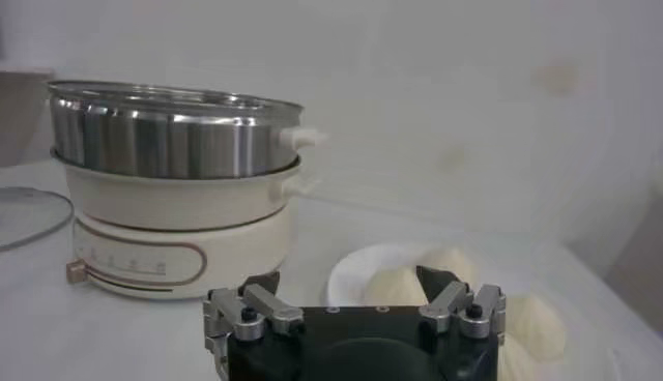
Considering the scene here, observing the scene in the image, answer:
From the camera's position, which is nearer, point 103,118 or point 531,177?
point 103,118

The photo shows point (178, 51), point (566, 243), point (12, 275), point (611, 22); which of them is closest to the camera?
point (12, 275)

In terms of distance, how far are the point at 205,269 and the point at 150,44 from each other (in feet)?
2.237

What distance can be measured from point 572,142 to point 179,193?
69.1cm

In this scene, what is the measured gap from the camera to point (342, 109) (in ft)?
2.341

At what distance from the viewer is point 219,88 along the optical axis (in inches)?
31.50

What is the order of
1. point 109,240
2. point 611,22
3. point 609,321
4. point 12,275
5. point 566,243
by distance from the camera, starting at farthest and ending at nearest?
point 566,243, point 611,22, point 609,321, point 12,275, point 109,240

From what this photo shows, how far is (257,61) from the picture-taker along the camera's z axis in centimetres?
77.2

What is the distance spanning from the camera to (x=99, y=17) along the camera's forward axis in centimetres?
81.1

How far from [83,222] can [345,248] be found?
0.375 meters

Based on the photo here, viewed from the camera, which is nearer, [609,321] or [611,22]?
[609,321]

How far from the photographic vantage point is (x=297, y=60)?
0.748m

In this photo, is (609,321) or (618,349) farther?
(609,321)

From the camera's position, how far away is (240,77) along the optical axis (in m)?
0.787

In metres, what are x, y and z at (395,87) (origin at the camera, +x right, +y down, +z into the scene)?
(0.122, -0.219, 0.683)

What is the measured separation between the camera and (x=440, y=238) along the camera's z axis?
701mm

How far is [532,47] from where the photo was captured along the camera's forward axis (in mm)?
621

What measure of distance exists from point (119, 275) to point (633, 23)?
872mm

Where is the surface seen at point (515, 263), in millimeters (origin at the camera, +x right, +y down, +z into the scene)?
(342, 126, 640)

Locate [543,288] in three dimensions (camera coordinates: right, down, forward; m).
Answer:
(0.346, 0.152, 0.560)

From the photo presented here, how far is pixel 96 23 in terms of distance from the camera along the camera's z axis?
32.14 inches

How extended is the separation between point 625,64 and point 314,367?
76.9 cm

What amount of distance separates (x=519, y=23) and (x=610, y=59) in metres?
0.172
